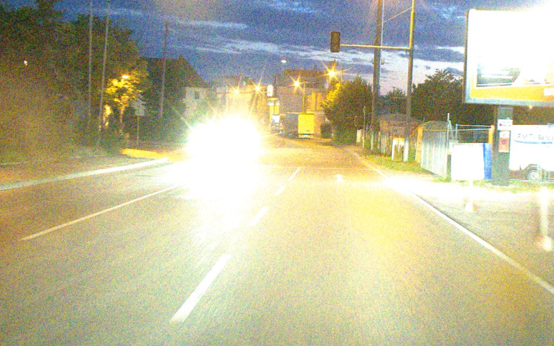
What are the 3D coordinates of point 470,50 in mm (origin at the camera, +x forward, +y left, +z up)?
(22118, -6163, 3707)

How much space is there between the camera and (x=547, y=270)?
8.57m

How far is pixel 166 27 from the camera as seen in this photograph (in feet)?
222

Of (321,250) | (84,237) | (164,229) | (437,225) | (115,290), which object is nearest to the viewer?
(115,290)

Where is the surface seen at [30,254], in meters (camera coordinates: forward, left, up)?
(9.07, 3.02, -0.95)

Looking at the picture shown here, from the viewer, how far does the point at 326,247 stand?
10007 mm

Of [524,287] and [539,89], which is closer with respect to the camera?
[524,287]

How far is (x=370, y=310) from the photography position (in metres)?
6.23

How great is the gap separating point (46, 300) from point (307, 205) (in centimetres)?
951

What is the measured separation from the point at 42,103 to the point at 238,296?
2181cm

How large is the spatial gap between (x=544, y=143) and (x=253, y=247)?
17861 millimetres

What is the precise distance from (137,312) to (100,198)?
1073 centimetres

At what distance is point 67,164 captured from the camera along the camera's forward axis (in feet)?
87.8

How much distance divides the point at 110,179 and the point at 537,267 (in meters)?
16.6

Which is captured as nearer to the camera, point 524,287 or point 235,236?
point 524,287

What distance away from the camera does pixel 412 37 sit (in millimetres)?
36438

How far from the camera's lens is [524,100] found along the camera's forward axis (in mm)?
22131

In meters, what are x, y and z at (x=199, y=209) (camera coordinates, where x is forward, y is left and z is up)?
(14.64, 1.55, -0.69)

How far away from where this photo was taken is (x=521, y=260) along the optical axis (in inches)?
359

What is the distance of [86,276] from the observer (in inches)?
309

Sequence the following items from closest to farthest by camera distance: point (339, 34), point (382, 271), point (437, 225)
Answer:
point (382, 271) < point (437, 225) < point (339, 34)

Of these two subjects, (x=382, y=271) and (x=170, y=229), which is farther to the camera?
(x=170, y=229)

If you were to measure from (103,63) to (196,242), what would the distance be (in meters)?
26.2
